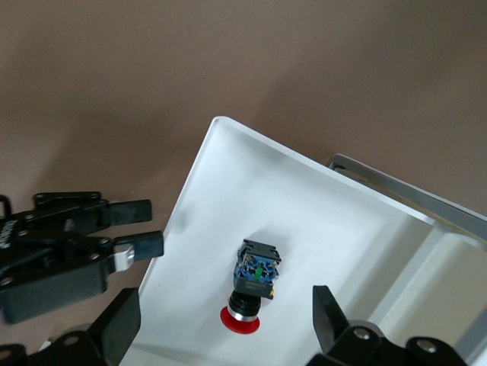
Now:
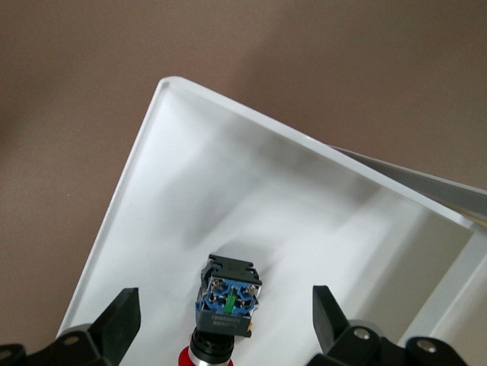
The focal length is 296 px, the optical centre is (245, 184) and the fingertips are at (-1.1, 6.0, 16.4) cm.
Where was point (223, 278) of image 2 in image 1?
[254, 255]
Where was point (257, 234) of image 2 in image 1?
[280, 225]
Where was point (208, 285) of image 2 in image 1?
[243, 260]
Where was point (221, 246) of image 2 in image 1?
[252, 233]
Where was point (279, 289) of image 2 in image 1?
[295, 265]
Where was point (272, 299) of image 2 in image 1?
[290, 274]
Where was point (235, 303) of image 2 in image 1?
[262, 273]
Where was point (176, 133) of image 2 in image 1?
[223, 153]
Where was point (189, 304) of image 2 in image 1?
[229, 274]
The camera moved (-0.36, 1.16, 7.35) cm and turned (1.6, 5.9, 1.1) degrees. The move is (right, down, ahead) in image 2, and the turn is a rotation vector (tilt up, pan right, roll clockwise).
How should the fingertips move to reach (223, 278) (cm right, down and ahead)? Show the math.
In image 1: (254, 255)
Lens distortion: small
Corrected for the turn = (254, 255) rotated by (-1.6, -5.9, -1.1) degrees = (225, 264)
Shift in y = 264 - 278 = -14 px
Pixels from centre = 264 - 184 = 80 px
Depth = (focal length · move down - pixels from centre · move ahead) / shift = (296 · 1.16 - 80 · 7.35) / (-14) = (343.36 - 588) / (-14) = -244.64 / (-14) = 17.5 cm
Right of the camera = (x - centre x) · depth / focal length = (223 - 245) · 17.5 / 296 = -1.3 cm
Down from the camera = (y - centre y) · depth / focal length = (278 - 184) · 17.5 / 296 = 5.6 cm
From the fingertips = (right, down, depth) - fingertips = (-1.3, 5.6, 17.5) - (-1.1, 6.0, 16.4) = (-0.2, -0.4, 1.1) cm
Between the fingers? maybe
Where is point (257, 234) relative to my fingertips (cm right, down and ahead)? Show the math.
In image 1: (280, 225)
Lens distortion: small
Corrected for the turn = (280, 225) rotated by (-1.6, -5.9, -1.1) degrees = (250, 233)
Shift in x = 250 - 257 = -7 px, too small to triangulate
Depth by eye ≈ 20.8 cm
Right of the camera = (x - centre x) · depth / focal length = (257 - 245) · 20.8 / 296 = 0.8 cm
Down from the camera = (y - centre y) · depth / focal length = (234 - 184) · 20.8 / 296 = 3.5 cm
From the fingertips = (right, down, depth) - fingertips = (0.8, 3.5, 20.8) - (-1.1, 6.0, 16.4) = (1.9, -2.5, 4.4) cm
Between the fingers? no
